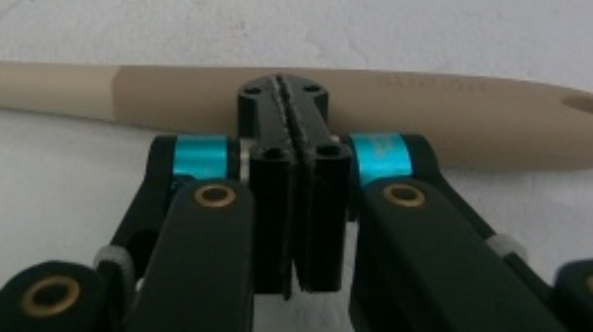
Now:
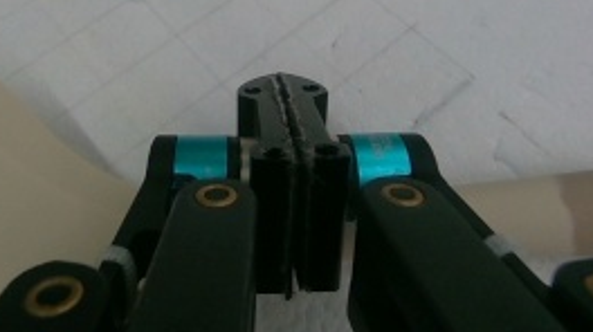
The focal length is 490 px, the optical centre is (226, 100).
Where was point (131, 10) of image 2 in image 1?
out of view
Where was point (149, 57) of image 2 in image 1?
out of view
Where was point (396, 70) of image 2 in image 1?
out of view
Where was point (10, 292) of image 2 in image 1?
on the gripper
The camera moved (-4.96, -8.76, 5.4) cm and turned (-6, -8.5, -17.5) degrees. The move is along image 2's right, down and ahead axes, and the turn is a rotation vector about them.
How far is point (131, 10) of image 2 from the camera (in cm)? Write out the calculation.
In image 1: out of view, so can't triangulate
Depth by eye ≈ 13.7 cm
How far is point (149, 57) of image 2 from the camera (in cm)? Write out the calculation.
In image 1: out of view, so can't triangulate
Depth by eye ≈ 12.9 cm
